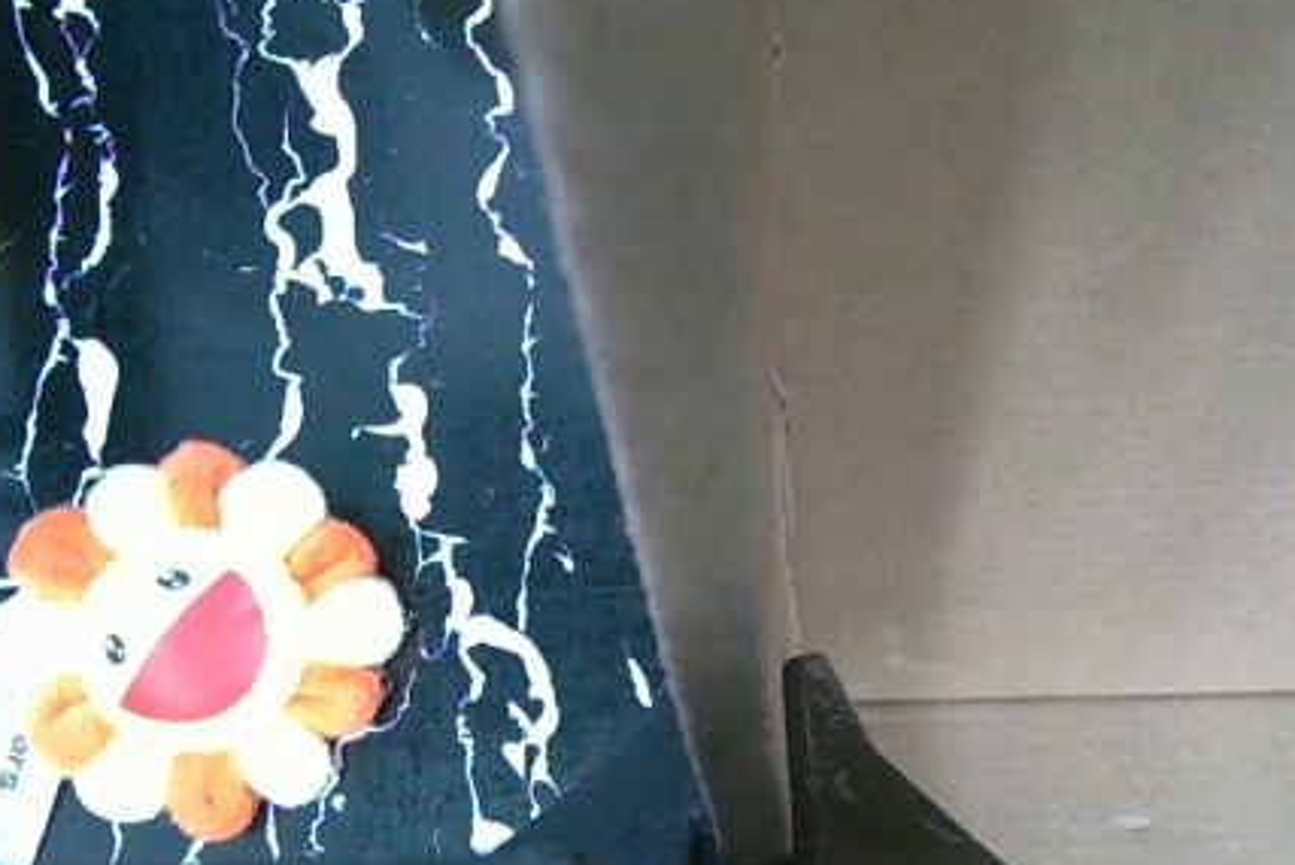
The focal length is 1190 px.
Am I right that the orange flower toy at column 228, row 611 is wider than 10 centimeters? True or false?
False
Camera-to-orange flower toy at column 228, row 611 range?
21.0 centimeters
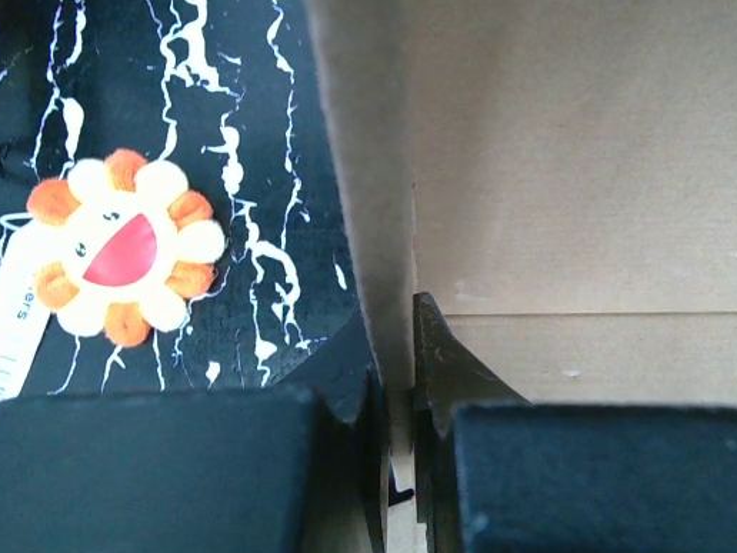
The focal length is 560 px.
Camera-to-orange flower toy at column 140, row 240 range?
20.0 centimeters
